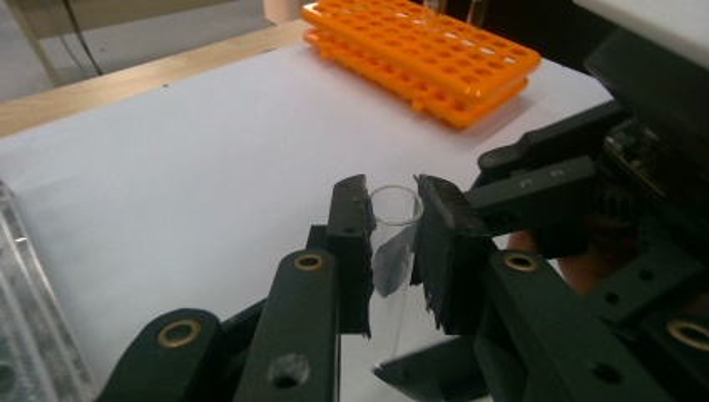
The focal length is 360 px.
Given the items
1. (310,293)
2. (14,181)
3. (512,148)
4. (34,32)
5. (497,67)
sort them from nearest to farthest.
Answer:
(310,293)
(512,148)
(14,181)
(497,67)
(34,32)

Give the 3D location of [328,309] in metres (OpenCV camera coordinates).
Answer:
(-0.004, 0.019, 0.063)

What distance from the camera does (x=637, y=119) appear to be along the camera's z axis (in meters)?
0.11

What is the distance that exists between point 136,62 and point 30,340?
1.93 metres

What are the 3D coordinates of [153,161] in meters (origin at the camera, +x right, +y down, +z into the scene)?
(-0.164, -0.032, 0.295)

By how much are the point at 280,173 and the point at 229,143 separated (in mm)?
60

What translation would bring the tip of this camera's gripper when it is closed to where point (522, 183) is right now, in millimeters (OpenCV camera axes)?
(51, -14, 18)

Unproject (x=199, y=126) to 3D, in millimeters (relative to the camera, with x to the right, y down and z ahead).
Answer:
(-141, -68, 330)

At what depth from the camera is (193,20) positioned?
207.7 centimetres

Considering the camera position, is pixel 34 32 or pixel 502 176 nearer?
pixel 502 176

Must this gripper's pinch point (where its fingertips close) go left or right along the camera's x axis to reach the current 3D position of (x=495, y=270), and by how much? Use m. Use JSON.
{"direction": "right", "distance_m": 0.018}

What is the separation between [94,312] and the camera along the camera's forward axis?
20.7cm

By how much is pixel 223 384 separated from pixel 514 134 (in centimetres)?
34.6

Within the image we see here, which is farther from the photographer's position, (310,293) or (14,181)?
(14,181)

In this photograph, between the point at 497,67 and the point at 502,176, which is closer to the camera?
the point at 502,176

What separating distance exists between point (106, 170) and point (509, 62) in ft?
1.19

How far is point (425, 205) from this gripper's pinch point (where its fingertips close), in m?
0.01

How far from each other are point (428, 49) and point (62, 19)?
1348 millimetres

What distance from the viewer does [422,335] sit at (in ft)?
0.69

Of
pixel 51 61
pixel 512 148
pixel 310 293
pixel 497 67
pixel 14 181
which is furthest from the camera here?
pixel 51 61

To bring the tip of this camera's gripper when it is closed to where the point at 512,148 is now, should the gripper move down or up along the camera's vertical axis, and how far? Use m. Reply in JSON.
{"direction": "up", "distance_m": 0.027}

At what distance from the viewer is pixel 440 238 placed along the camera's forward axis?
0.09m

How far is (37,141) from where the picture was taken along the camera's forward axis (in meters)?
0.30

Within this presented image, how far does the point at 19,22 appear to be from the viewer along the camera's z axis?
1.14 m

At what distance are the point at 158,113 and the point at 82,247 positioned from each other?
0.15 meters

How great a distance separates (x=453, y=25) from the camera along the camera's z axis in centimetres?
39.4

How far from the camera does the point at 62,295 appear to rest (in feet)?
0.70
